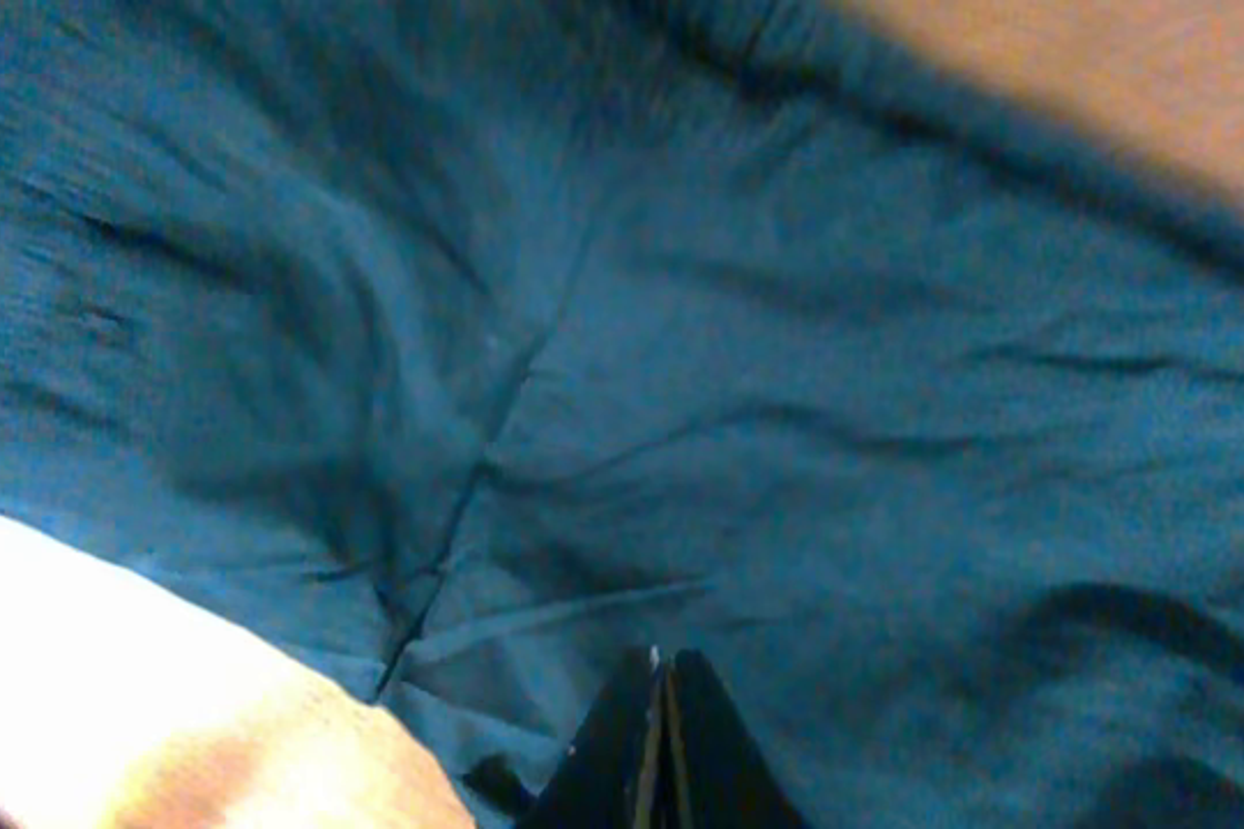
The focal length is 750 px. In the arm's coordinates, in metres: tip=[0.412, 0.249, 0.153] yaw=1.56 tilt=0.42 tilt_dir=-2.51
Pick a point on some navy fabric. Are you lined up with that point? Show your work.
Navy fabric: at (537, 332)
Spot straight below the gripper: (787, 477)
Error right in the image ≈ -0.089 m
Error up in the image ≈ 0.046 m
Image right, in the arm's axes = (cos(yaw), sin(yaw)) = (cos(1.56), sin(1.56)) = (0.011, 1.000)
Image up, in the arm's axes = (-sin(yaw), cos(yaw)) = (-1.000, 0.011)
Move = error right × image right + error up × image up = -0.089 × (0.011, 1.000) + 0.046 × (-1.000, 0.011) = (-0.047, -0.088) m
New position = tip + move = (0.412, 0.249) + (-0.047, -0.088) = (0.365, 0.161) m
Distance to move = √((-0.047)² + (-0.088)²) = 0.100 m
Lined up (within 0.02 m)? 0.100 ≥ 0.02, so no
